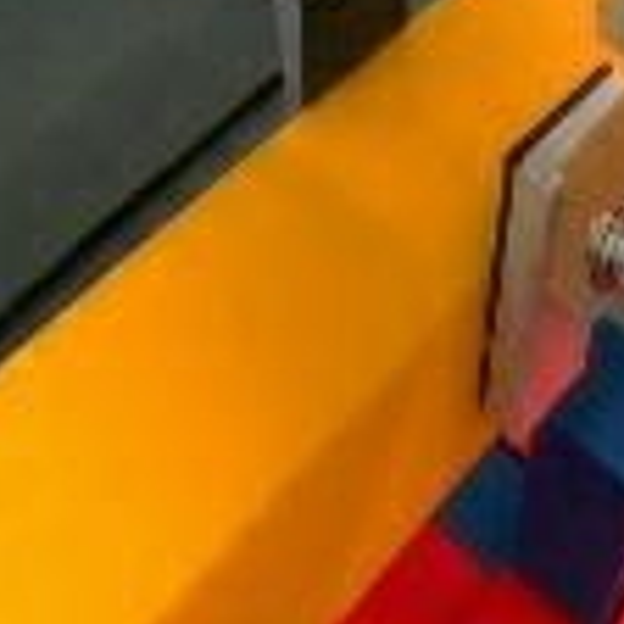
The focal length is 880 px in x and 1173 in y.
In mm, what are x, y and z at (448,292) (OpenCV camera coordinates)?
(19, -2, 118)

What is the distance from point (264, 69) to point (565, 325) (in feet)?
1.105

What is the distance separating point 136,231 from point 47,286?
0.043m

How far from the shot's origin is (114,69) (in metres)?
0.404

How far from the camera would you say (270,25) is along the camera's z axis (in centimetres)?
44.6

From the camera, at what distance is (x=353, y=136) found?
0.134 metres

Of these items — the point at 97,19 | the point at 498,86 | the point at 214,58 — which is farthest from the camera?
the point at 214,58

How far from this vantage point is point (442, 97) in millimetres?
139

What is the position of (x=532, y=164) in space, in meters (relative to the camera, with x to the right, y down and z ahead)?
(0.027, -0.014, 0.109)

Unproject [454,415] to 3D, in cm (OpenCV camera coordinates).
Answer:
(2.1, 1.2, 12.9)

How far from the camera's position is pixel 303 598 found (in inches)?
4.59

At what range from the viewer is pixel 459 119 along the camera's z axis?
0.136 meters

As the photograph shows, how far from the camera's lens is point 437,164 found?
5.16 inches

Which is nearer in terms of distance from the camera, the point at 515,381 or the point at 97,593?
the point at 97,593

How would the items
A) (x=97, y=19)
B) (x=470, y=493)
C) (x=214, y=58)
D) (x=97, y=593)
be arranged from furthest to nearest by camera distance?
(x=214, y=58) > (x=97, y=19) > (x=470, y=493) > (x=97, y=593)

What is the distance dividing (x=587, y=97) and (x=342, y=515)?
5.2cm

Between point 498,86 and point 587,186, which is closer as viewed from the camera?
point 587,186

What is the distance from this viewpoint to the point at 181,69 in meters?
0.421

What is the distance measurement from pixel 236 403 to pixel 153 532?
0.64 inches

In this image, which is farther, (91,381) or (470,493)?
(470,493)

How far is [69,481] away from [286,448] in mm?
26

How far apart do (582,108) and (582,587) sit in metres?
0.134

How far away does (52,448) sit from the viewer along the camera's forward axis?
106mm
